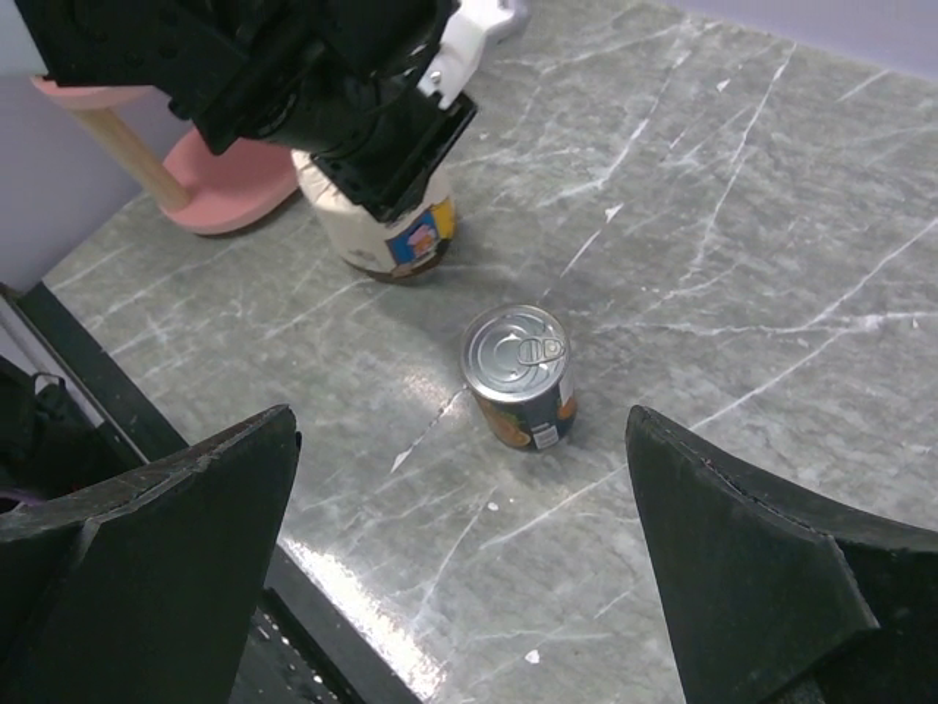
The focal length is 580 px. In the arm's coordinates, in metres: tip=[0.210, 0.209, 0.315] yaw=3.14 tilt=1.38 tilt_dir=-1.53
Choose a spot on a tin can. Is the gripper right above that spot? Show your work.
Tin can: at (516, 345)
Going straight down, the gripper lands at: (565, 574)
Gap right in the image ~ -0.014 m
Gap up in the image ~ 0.131 m
Image right, in the arm's axes = (cos(yaw), sin(yaw)) = (cos(3.14), sin(3.14)) = (-1.000, 0.002)
Image up, in the arm's axes = (-sin(yaw), cos(yaw)) = (-0.002, -1.000)
Move = gap right * image right + gap up * image up = -0.014 * (-1.000, 0.002) + 0.131 * (-0.002, -1.000) = (0.014, -0.131) m
Target = tip + move = (0.210, 0.209) + (0.014, -0.131) = (0.224, 0.078) m
Distance to move = sqrt(0.014**2 + (-0.131)**2) = 0.132 m
Lined up (within 0.02 m)? 0.132 >= 0.02, so no
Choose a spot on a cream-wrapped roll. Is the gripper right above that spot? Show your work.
Cream-wrapped roll: at (405, 248)
Going straight down, the gripper lands at: (565, 574)
Gap right in the image ~ -0.115 m
Gap up in the image ~ 0.259 m
Image right, in the arm's axes = (cos(yaw), sin(yaw)) = (cos(3.14), sin(3.14)) = (-1.000, 0.002)
Image up, in the arm's axes = (-sin(yaw), cos(yaw)) = (-0.002, -1.000)
Move = gap right * image right + gap up * image up = -0.115 * (-1.000, 0.002) + 0.259 * (-0.002, -1.000) = (0.114, -0.259) m
Target = tip + move = (0.210, 0.209) + (0.114, -0.259) = (0.324, -0.050) m
Distance to move = sqrt(0.114**2 + (-0.259)**2) = 0.283 m
Lined up (within 0.02 m)? 0.283 >= 0.02, so no
